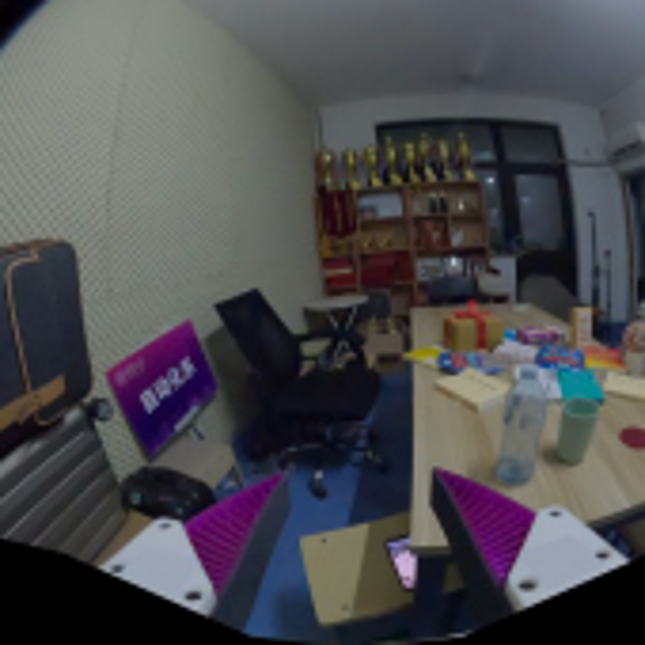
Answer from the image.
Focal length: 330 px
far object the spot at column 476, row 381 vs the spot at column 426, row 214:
the spot at column 426, row 214
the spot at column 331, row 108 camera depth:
3.6 metres
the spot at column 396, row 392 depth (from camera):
2.6 metres
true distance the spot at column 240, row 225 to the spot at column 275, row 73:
1.7 metres
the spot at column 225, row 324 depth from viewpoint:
1.6 metres
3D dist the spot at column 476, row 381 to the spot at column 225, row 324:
1.2 metres
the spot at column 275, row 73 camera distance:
2.5 metres
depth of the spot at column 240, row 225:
2.2 metres
